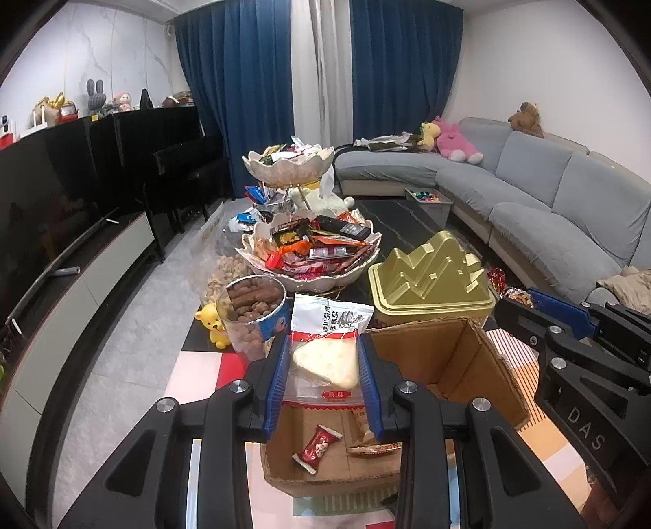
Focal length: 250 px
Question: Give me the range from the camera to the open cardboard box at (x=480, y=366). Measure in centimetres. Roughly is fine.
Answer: around 23cm

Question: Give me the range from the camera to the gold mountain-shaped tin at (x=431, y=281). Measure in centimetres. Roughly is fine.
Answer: around 33cm

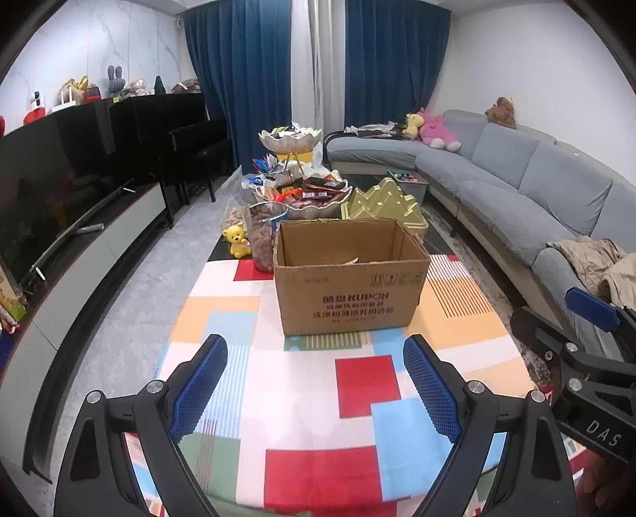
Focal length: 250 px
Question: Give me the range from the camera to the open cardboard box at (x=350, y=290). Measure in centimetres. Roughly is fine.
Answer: around 35cm

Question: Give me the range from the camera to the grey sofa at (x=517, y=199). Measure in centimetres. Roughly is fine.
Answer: around 97cm

